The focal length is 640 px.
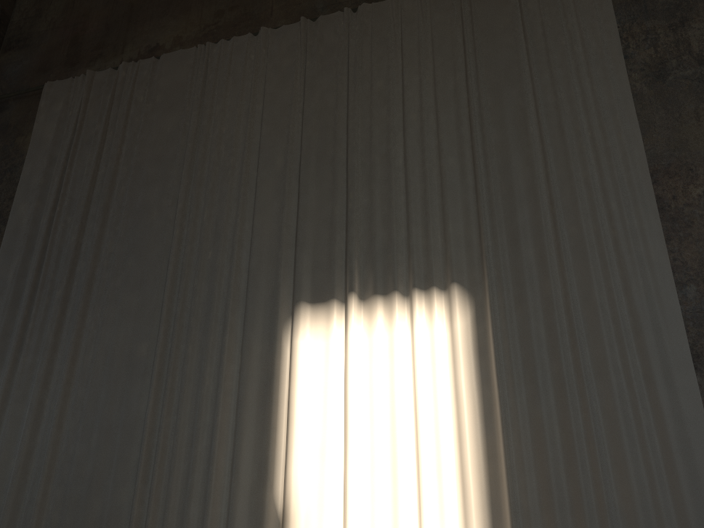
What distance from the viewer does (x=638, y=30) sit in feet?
24.4

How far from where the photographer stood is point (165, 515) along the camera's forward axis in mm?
5792

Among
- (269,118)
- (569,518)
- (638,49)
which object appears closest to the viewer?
(569,518)

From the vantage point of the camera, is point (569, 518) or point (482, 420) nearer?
point (569, 518)

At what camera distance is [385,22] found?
840 centimetres

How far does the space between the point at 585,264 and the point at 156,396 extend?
14.6 ft

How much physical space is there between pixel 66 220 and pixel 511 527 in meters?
6.51

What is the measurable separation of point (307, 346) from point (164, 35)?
588cm

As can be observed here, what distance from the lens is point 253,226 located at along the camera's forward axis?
732cm

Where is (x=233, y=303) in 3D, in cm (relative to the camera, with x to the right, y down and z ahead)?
(-127, 42, 684)

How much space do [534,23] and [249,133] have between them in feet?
11.6

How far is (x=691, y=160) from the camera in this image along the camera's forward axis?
643 cm

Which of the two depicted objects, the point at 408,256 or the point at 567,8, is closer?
the point at 408,256

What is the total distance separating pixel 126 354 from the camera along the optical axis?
6.91m

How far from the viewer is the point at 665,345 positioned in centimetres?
541

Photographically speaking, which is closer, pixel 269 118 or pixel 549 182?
pixel 549 182

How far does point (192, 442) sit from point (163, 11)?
6930mm

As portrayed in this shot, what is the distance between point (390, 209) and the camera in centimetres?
690

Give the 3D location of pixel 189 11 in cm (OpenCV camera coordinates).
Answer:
(-240, -367, 997)

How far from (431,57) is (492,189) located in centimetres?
212

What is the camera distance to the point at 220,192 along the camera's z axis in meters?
7.75

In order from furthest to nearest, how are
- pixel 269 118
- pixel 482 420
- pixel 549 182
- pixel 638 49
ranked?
pixel 269 118
pixel 638 49
pixel 549 182
pixel 482 420

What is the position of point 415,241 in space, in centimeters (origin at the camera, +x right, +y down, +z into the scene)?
(65, -22, 661)
